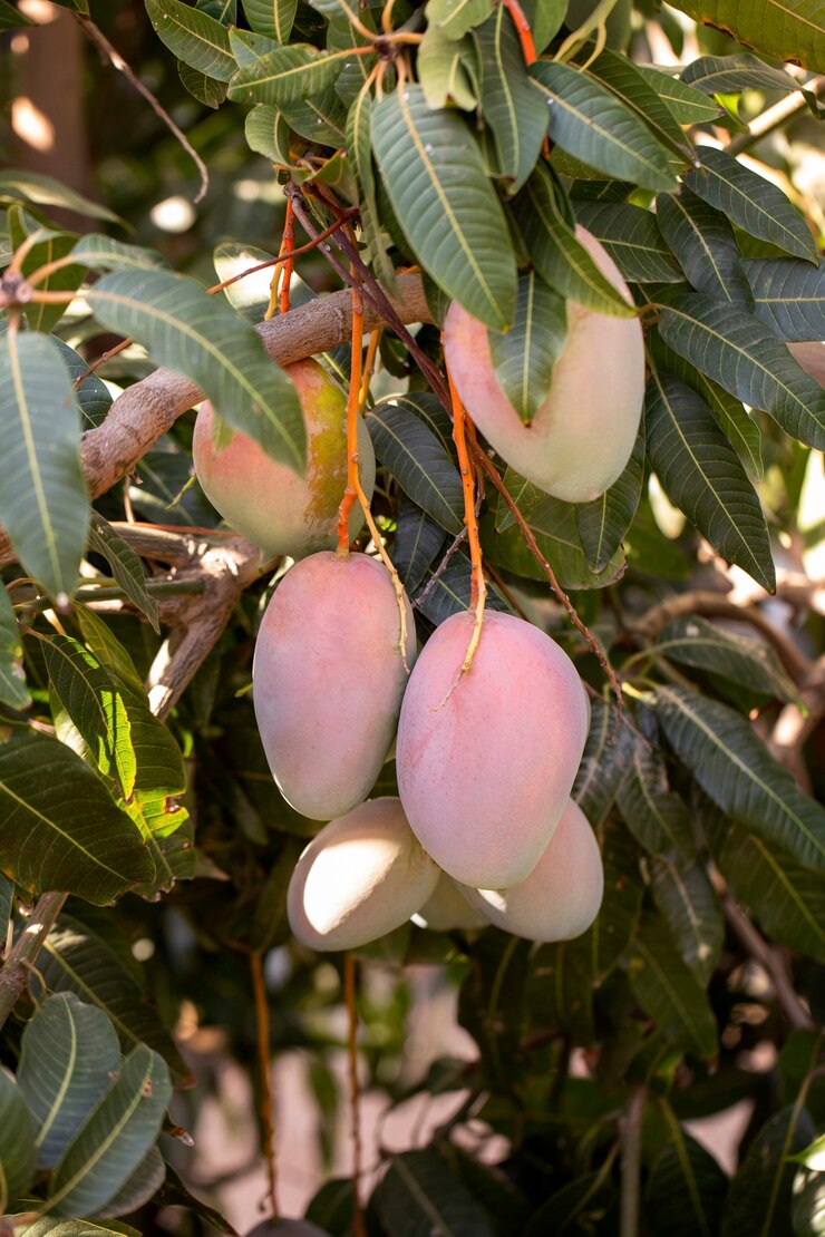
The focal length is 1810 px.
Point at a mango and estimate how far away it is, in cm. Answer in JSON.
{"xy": [489, 747], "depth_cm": 82.0}
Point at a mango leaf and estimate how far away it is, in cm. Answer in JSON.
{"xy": [447, 204], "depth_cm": 77.3}
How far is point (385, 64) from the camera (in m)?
0.826
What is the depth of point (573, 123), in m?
0.800
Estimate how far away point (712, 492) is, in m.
0.948
